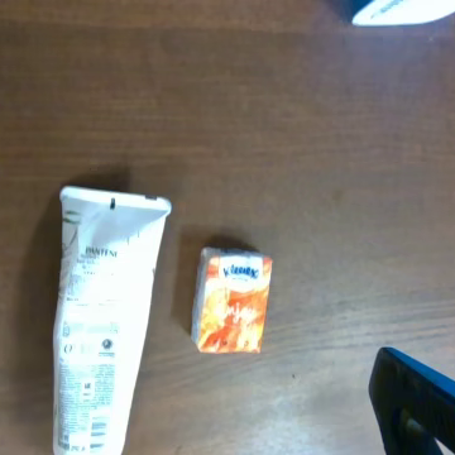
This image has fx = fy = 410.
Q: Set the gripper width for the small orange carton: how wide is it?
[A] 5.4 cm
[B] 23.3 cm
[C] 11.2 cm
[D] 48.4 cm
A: [A]
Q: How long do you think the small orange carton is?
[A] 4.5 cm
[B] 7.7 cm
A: [B]
